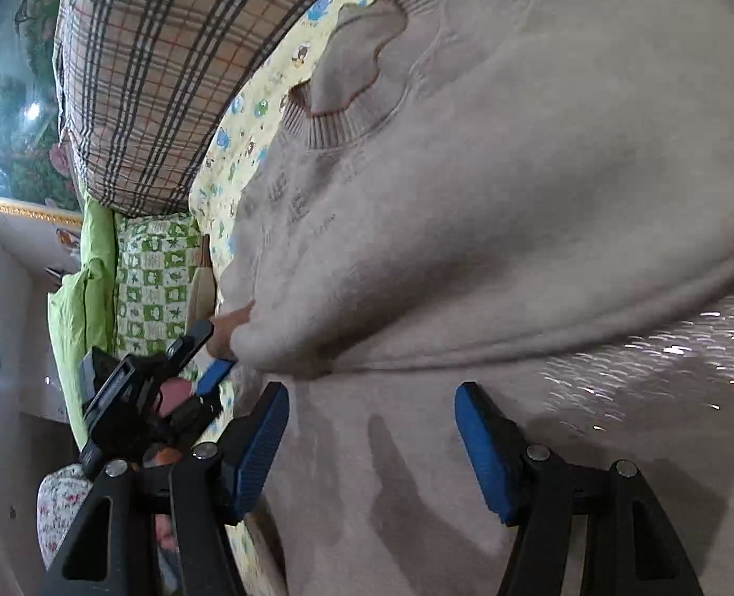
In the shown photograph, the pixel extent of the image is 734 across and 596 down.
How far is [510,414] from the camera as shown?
0.102 meters

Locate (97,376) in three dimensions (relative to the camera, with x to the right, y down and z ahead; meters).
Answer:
(-0.241, 0.068, 0.211)

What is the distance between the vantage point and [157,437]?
223 millimetres

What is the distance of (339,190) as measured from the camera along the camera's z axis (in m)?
0.204

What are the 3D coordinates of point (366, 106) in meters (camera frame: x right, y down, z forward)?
(-0.001, -0.117, 0.174)

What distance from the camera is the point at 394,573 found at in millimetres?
119

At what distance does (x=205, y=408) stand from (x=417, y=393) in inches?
9.04

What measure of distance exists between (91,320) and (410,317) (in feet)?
2.249

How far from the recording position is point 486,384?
112 millimetres

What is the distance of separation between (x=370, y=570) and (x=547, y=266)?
17.1 cm

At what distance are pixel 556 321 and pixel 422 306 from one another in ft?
0.188

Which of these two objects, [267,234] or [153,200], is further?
[153,200]

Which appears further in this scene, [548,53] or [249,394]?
[249,394]

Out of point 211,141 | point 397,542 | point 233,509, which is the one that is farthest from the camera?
point 211,141

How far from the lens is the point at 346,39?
160mm

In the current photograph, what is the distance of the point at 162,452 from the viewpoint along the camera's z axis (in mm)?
214

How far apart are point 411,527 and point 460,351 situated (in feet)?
0.282

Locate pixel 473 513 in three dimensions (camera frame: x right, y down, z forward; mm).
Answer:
(41, 84, 101)

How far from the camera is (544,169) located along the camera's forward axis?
0.091 metres

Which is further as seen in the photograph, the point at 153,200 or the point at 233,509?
the point at 153,200

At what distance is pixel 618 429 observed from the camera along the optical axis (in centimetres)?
7.1

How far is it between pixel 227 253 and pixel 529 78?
1.392 ft

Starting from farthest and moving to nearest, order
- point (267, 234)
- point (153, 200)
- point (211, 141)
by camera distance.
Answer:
1. point (153, 200)
2. point (211, 141)
3. point (267, 234)
